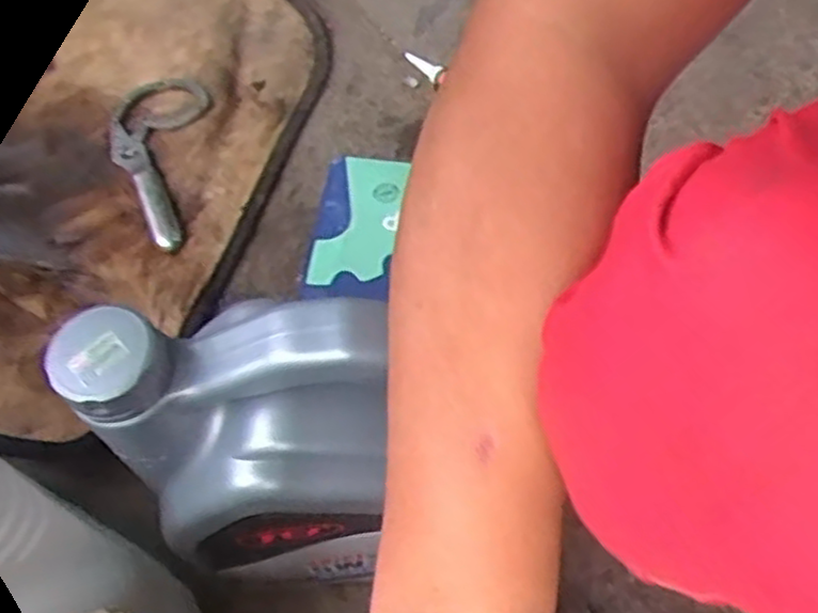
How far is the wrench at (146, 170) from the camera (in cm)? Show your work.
Edges: (195, 80), (160, 249)
True span across the view ≈ 16.9 cm
Span in pixels = sqrt((195 - 160)^2 + (249 - 80)^2) = 173 px
Focal length ≈ 780 px
Distance from the camera = focal length * true span / span in pixels = 780 * 16.9 / 173 = 76.2 cm
